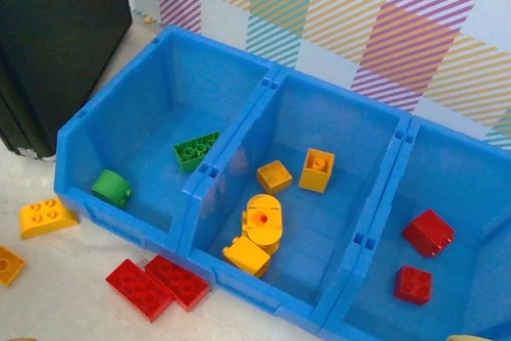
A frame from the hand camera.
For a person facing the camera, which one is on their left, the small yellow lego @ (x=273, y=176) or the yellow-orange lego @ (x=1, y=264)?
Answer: The small yellow lego
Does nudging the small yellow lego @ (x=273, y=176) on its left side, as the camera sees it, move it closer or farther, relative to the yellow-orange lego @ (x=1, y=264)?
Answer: Farther
